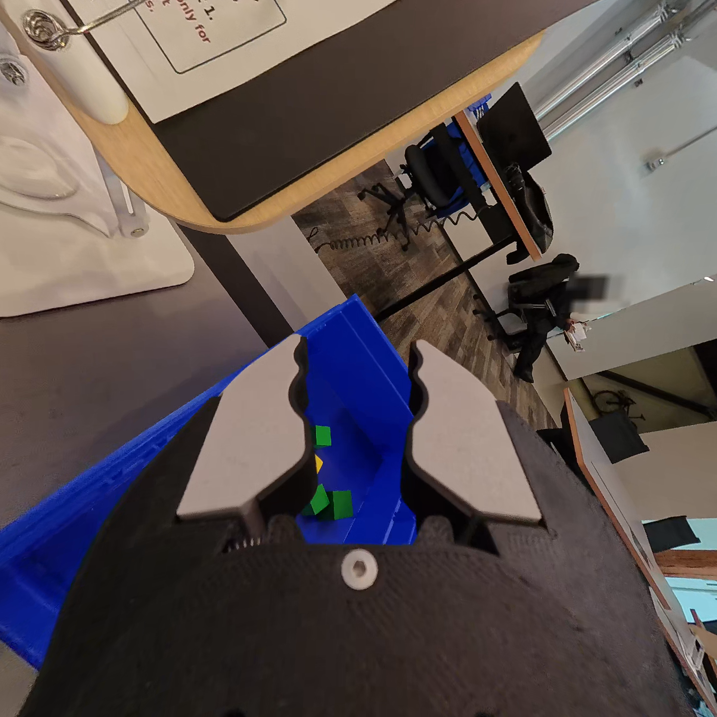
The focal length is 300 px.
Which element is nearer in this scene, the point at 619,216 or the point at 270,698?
the point at 270,698

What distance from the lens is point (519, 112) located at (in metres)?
1.26

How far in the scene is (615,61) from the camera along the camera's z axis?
2.80 meters

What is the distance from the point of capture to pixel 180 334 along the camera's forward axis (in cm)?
27.0

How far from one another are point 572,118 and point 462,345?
2.50 metres

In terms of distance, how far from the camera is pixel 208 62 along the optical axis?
0.408 feet

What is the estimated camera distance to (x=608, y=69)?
2.84 metres

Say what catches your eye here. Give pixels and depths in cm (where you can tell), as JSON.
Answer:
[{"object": "grey table", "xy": [97, 368], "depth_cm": 21.8}, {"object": "yellow cube", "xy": [318, 463]}]

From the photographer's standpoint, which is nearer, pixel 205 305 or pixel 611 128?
pixel 205 305

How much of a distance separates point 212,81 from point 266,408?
13.9cm

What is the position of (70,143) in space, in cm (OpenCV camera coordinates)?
(-24.7, -18.5, 25.8)

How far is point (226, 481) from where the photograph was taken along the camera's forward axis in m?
0.07

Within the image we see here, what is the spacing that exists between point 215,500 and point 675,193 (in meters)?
4.75

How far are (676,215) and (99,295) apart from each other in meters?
4.77

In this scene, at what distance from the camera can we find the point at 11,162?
218mm

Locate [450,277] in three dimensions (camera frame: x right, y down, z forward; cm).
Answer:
(54.5, -47.9, 177.3)

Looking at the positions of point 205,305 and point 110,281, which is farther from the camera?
point 205,305

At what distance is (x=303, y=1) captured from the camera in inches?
5.10
